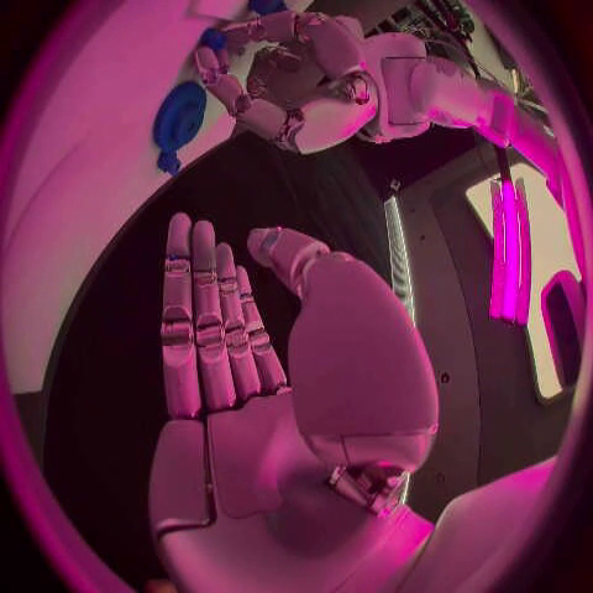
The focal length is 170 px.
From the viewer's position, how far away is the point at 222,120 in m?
0.188

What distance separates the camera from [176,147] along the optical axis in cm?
12.0

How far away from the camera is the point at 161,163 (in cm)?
13.2

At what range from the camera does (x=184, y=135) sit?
0.377 ft
